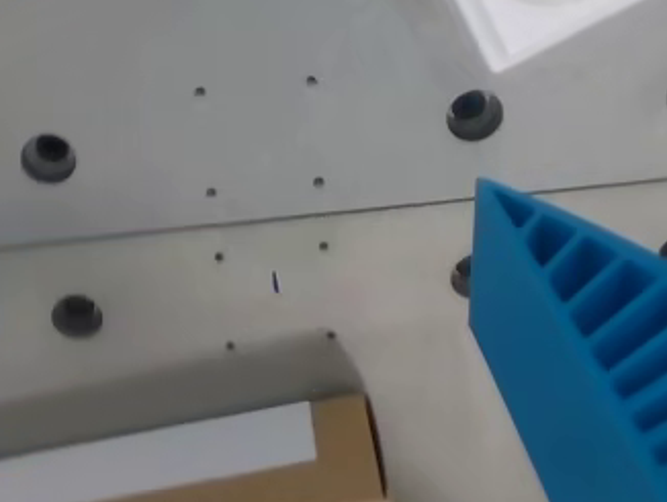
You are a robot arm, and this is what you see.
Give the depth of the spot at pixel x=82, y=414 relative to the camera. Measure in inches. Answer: 17.7in
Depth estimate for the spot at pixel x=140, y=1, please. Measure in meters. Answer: 0.379m
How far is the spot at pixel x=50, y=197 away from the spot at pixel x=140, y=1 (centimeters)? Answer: 7.5cm
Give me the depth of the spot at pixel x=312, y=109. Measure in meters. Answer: 0.402m
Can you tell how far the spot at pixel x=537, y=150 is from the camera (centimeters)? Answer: 41.7cm
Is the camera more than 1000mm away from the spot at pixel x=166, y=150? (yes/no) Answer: no
